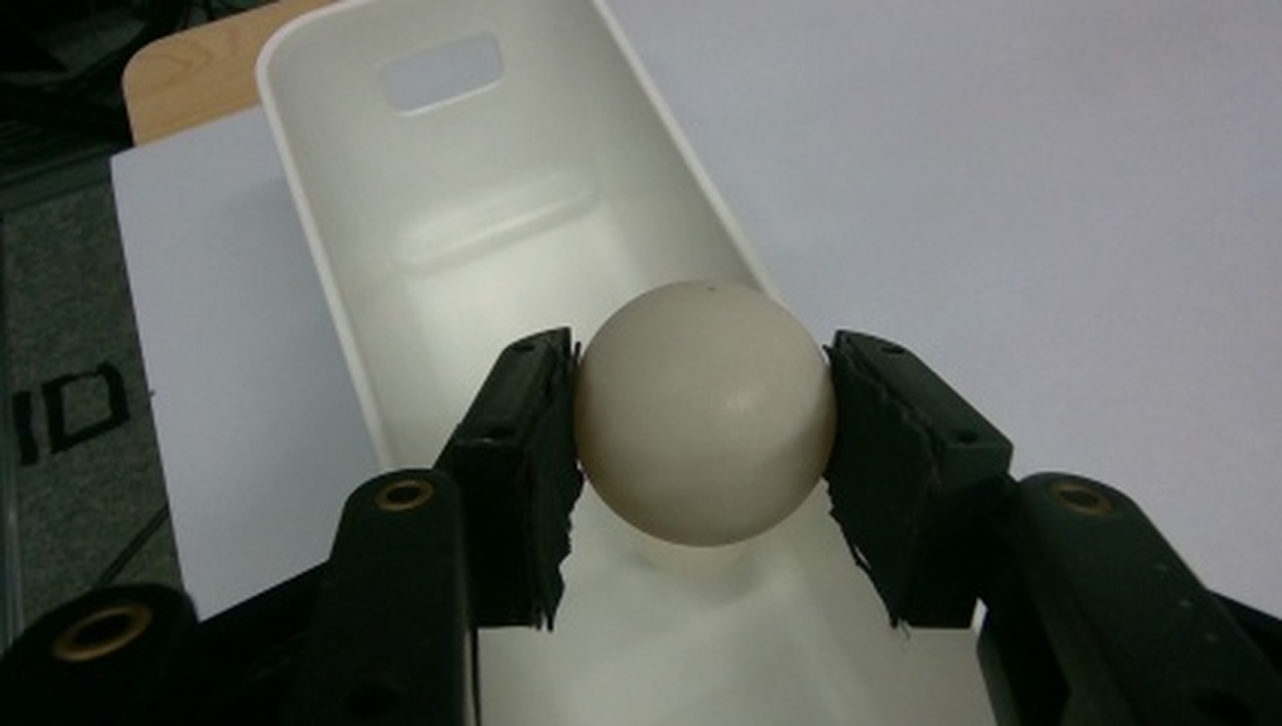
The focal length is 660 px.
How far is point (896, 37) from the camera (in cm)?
30.9
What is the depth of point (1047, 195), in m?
0.272
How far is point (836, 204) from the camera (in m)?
0.272
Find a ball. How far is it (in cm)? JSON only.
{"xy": [706, 403], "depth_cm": 8.7}
